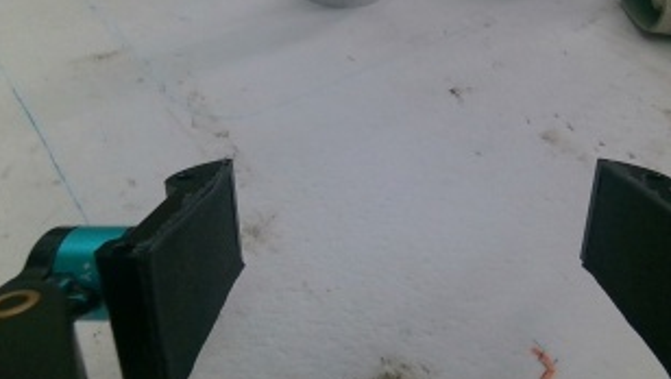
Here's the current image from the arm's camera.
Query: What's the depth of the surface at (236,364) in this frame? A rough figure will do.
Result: Approximately 0.14 metres.
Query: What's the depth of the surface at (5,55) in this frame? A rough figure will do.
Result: Approximately 0.24 metres.
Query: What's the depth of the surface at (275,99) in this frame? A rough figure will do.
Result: Approximately 0.23 metres.
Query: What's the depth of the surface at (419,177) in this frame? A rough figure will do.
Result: Approximately 0.20 metres.
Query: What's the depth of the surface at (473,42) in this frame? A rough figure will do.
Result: Approximately 0.27 metres.
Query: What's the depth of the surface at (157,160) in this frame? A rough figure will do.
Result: Approximately 0.20 metres.
